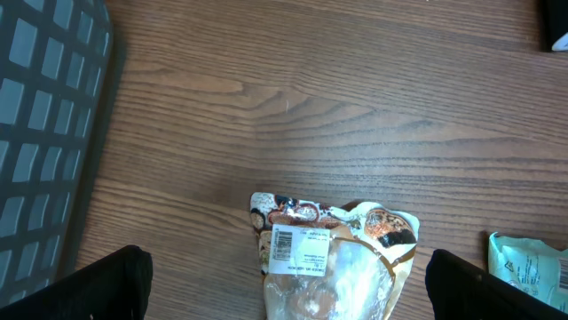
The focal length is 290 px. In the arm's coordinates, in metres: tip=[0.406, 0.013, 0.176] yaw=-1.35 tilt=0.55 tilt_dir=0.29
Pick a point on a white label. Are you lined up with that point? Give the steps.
White label: pixel (298, 244)
Spot straight below the gripper: (291, 216)
Gap right in the picture ~ 0.006 m
Gap up in the picture ~ -0.022 m
Picture right, in the arm's axes = (cos(yaw), sin(yaw)) = (cos(-1.35), sin(-1.35)) = (0.219, -0.976)
Picture up, in the arm's axes = (-sin(yaw), cos(yaw)) = (0.976, 0.219)
Move = gap right * picture right + gap up * picture up = 0.006 * (0.219, -0.976) + (-0.022) * (0.976, 0.219) = (-0.020, -0.011) m
New position = tip + move = (0.406, 0.013) + (-0.020, -0.011) = (0.386, 0.002) m
Length of the move = sqrt((-0.020)**2 + (-0.011)**2) = 0.023 m
Lined up (within 0.02 m)? 0.023 >= 0.02, so no
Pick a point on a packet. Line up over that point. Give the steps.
Packet: pixel (335, 252)
Spot straight below the gripper: (291, 216)
Gap right in the picture ~ 0.038 m
Gap up in the picture ~ -0.030 m
Picture right, in the arm's axes = (cos(yaw), sin(yaw)) = (cos(-1.35), sin(-1.35)) = (0.219, -0.976)
Picture up, in the arm's axes = (-sin(yaw), cos(yaw)) = (0.976, 0.219)
Move = gap right * picture right + gap up * picture up = 0.038 * (0.219, -0.976) + (-0.030) * (0.976, 0.219) = (-0.021, -0.044) m
New position = tip + move = (0.406, 0.013) + (-0.021, -0.044) = (0.385, -0.031) m
Length of the move = sqrt((-0.021)**2 + (-0.044)**2) = 0.049 m
Lined up to begin with (within 0.02 m)? 0.049 >= 0.02, so no
